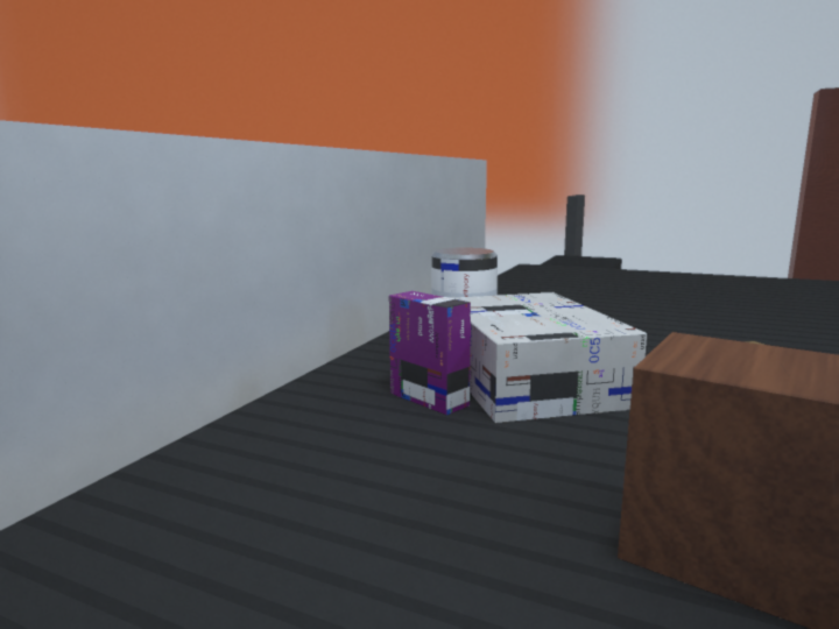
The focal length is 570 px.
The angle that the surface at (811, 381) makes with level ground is 0 deg.
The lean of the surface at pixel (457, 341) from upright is 0 deg.
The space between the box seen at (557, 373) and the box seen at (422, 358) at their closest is 0.4 inches.
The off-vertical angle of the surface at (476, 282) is 0 deg.
